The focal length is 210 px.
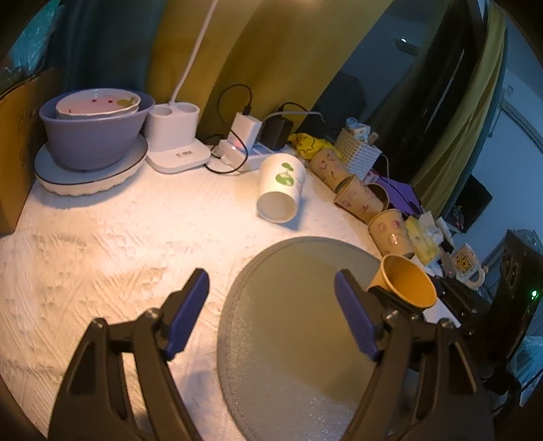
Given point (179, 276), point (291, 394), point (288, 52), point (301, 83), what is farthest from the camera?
point (301, 83)

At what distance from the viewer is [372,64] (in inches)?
25.53

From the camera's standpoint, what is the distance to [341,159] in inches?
19.81

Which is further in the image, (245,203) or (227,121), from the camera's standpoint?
(227,121)

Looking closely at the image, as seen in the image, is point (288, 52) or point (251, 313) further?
point (288, 52)

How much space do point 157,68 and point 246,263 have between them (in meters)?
0.308

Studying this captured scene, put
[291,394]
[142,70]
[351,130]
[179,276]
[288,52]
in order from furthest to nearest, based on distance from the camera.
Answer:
[351,130], [288,52], [142,70], [179,276], [291,394]

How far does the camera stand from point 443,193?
2.979 feet

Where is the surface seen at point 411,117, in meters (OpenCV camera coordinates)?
(0.803, -0.581, 0.874)

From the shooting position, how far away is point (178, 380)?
103 mm

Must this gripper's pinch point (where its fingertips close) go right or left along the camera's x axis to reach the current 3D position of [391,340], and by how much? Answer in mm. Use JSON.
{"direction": "right", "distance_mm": 45}

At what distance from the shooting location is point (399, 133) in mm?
955

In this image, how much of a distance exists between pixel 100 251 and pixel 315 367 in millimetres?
223

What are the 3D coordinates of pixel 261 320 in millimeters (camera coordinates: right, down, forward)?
(-8, 89, 170)

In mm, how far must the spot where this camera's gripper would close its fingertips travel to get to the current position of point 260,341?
72

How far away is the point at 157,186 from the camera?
23.9 cm

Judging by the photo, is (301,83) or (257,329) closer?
(257,329)

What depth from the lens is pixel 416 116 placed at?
0.849 metres

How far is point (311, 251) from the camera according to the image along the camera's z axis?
10.47 inches

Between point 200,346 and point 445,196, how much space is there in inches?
53.71

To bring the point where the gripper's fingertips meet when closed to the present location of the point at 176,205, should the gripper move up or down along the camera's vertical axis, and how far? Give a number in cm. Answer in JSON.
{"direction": "up", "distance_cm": 5.2}

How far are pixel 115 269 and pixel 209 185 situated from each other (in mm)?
179

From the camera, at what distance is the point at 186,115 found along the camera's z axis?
27.0 centimetres

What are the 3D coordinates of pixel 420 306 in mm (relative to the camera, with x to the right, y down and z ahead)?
(118, 68, 121)

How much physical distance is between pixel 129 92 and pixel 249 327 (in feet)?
1.091

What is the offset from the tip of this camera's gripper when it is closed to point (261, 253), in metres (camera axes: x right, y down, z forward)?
(-0.010, 0.003, 0.100)

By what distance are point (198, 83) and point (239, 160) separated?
153 mm
